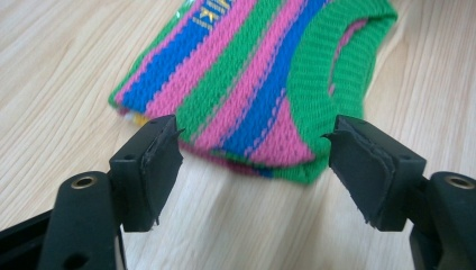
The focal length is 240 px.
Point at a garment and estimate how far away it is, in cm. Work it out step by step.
Location: (253, 84)
Edge pixels: (163, 31), (361, 103)
Apparent size = √((361 - 163)² + (103 - 31)²) = 211 px
True size ≈ 12.4 cm
Distance = focal length × true size / apparent size = 240 × 12.4 / 211 = 14.1 cm
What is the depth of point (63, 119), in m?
0.164
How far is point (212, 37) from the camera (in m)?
0.145
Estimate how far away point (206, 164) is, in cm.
13.4
